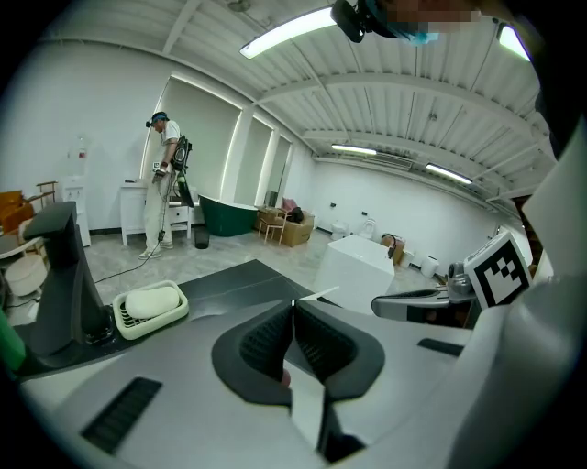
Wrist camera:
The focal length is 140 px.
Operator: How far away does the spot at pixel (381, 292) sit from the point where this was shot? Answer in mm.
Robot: 1309 millimeters
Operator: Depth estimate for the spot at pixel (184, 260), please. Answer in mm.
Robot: 1423 millimeters
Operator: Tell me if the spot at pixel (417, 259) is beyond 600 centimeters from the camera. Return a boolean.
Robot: false
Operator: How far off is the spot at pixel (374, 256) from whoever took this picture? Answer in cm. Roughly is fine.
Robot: 160 centimeters
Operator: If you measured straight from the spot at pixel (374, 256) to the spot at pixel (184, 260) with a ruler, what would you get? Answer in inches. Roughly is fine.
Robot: 92 inches
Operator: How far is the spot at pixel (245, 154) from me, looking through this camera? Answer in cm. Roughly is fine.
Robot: 289 centimeters
